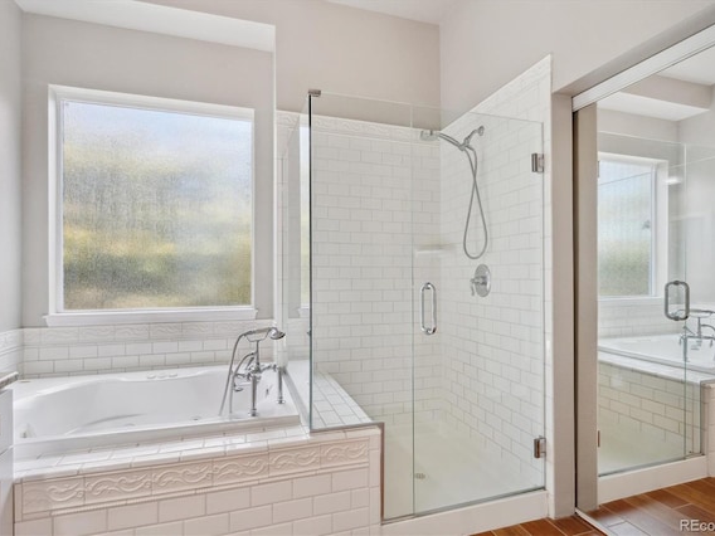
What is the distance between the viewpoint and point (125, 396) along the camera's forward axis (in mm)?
2573

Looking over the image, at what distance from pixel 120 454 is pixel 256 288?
5.19ft

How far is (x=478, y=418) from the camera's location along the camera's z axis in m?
2.45

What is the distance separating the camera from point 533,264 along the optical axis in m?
2.19

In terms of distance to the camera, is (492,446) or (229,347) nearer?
(492,446)

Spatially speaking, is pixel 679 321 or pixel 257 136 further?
pixel 257 136

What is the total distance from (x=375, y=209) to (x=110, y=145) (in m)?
2.00

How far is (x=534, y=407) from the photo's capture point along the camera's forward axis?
7.16 ft

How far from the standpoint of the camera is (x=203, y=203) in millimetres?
3033

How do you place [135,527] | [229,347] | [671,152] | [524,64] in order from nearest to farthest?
[135,527], [671,152], [524,64], [229,347]

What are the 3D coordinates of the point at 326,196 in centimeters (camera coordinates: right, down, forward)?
(-16, -37, 215)

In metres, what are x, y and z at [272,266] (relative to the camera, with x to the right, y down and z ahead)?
(-0.64, -0.01, 3.11)

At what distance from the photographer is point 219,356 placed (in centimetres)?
297

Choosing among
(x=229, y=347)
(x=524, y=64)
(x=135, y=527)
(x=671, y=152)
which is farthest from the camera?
(x=229, y=347)

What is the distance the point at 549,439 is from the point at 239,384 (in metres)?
1.75

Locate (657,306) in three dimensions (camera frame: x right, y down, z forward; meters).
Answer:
(1.42, 0.18, 1.94)

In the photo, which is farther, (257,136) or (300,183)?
(257,136)

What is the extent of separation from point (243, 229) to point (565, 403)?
2.39 metres

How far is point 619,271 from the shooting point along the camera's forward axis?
204 cm

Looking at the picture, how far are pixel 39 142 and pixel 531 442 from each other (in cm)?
350

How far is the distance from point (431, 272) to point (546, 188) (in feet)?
2.41

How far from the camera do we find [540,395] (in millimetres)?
2143

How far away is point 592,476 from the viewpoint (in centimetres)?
209
